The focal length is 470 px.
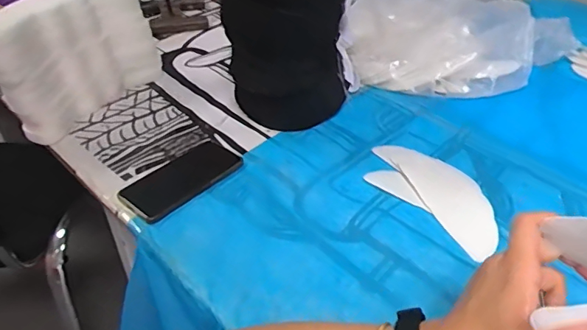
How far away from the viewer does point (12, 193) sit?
95.8 centimetres

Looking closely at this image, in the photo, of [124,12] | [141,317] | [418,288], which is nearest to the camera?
[418,288]

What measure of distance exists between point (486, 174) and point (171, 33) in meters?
0.76

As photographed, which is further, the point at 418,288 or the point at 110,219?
the point at 110,219

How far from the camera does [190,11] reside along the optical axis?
115.0cm

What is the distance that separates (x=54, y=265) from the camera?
1074 mm

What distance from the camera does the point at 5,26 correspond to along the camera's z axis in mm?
662

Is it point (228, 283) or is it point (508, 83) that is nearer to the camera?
point (228, 283)

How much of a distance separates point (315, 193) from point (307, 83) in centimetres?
17.5

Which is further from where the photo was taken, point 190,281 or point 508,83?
point 508,83

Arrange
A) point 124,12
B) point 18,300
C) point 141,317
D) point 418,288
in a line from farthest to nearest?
point 18,300 > point 124,12 > point 141,317 > point 418,288

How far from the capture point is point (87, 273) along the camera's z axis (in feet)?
4.78

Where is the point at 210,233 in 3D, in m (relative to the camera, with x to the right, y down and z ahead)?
(-0.102, 0.085, 0.574)

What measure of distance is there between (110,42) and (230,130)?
0.875 feet

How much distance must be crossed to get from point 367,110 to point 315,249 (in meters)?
0.31

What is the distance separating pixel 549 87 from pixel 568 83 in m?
0.05

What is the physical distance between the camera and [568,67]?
88.4 cm

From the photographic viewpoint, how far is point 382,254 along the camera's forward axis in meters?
0.55

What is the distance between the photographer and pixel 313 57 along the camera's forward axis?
681 mm

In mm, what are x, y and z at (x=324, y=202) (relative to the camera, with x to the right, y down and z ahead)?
(40, 50, 618)

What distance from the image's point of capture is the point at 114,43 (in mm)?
808

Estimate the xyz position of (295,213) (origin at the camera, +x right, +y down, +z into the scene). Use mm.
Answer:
(2, 62, 596)

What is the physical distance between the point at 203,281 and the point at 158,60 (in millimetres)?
510
